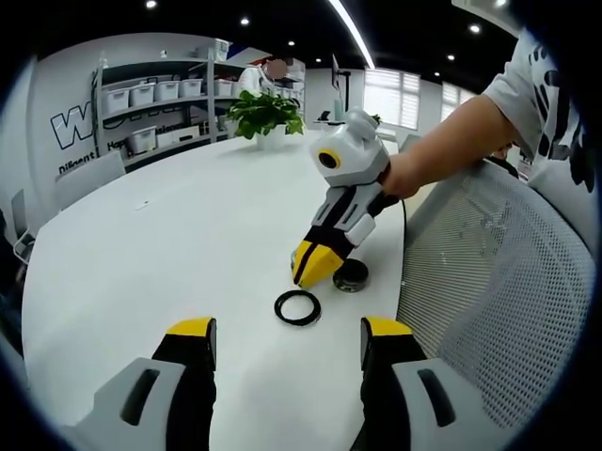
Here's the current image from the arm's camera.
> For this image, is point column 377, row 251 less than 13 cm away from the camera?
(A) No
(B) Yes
A
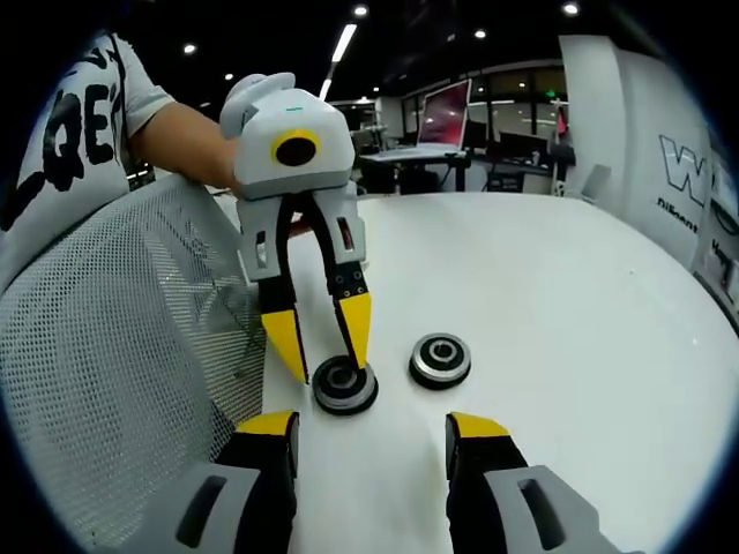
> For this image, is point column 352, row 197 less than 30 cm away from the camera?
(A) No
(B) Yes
B
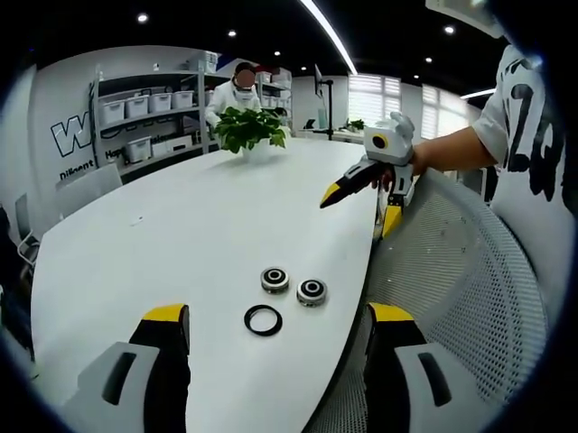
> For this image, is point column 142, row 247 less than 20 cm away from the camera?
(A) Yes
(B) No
B
